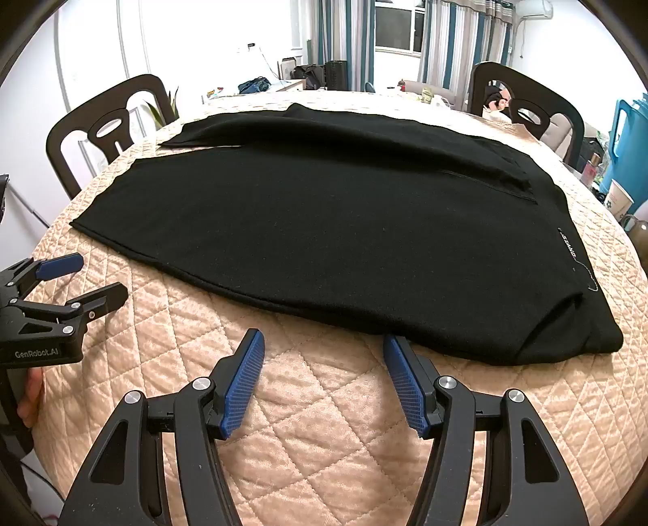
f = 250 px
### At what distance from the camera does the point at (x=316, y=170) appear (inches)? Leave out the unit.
8

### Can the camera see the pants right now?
Yes

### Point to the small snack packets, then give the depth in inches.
Not in this picture

